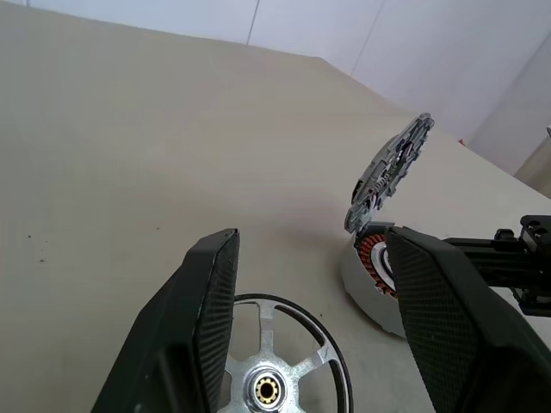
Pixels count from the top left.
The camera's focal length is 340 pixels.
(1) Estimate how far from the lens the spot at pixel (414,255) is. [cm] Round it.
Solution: 8 cm
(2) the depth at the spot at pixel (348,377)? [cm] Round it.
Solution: 15 cm
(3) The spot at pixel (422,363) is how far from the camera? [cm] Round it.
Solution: 8 cm
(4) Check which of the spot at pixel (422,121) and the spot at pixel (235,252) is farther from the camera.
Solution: The spot at pixel (422,121)
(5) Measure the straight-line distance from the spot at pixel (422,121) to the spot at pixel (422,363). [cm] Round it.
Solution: 16 cm
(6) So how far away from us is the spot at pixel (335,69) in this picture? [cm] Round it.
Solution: 85 cm
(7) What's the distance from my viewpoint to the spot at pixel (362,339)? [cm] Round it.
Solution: 21 cm
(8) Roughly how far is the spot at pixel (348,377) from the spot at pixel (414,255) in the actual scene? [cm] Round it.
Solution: 9 cm
